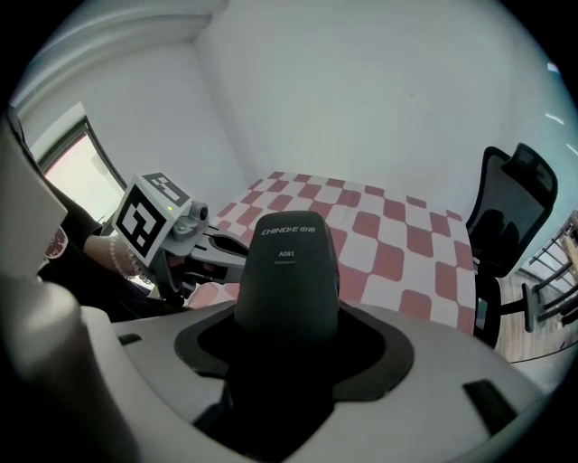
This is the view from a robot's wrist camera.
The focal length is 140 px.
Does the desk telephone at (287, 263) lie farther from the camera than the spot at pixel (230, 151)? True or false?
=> false
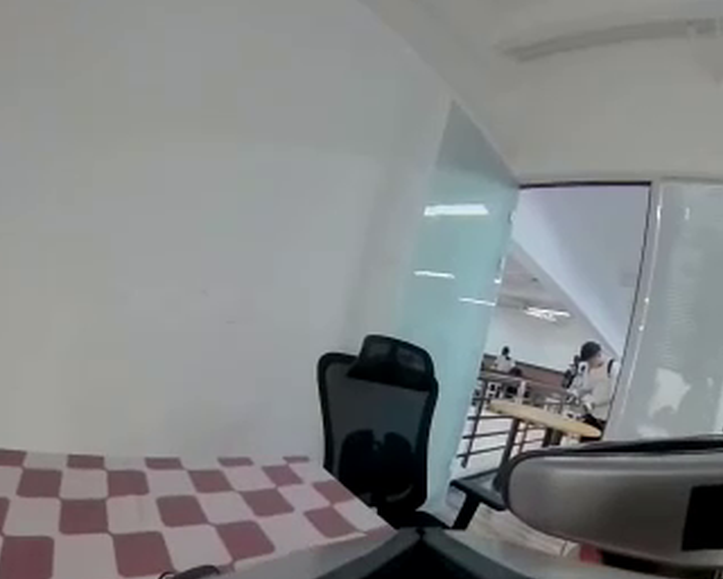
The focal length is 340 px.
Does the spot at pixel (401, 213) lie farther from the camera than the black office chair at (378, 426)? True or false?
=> true
